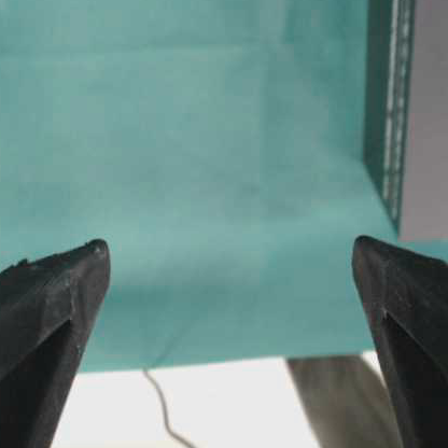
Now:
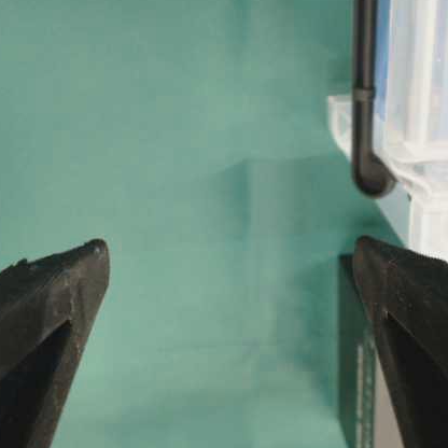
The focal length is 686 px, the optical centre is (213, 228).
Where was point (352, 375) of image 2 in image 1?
[383, 66]
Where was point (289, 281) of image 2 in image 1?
out of view
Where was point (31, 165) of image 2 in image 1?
out of view
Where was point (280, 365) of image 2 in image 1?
[294, 78]
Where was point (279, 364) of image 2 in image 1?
[293, 76]
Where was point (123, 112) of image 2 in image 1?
out of view
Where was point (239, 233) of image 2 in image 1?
out of view
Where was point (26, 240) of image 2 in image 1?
out of view
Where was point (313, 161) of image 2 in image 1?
out of view
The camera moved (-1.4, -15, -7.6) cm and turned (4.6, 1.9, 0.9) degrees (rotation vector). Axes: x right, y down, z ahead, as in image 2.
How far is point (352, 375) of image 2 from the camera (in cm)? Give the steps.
Match in image 1: (383, 66)
Lens distortion: small
Corrected for the turn = (383, 66) rotated by (-4.6, -1.9, -0.9) degrees = (355, 122)
Disparity in y = 122 - 375 = -253 px
Pixels from centre = 122 - 228 = -106 px
Depth = (focal length × move down - pixels from centre × move ahead) / disparity = (686 × (-15) - (-106) × (-7.6)) / (-253) = (-10290 - 805.6) / (-253) = -11095.6 / (-253) = 43.9 cm
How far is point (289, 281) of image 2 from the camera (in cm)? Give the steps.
Match in image 1: out of view, so can't triangulate
Depth by eye ≈ 44.5 cm
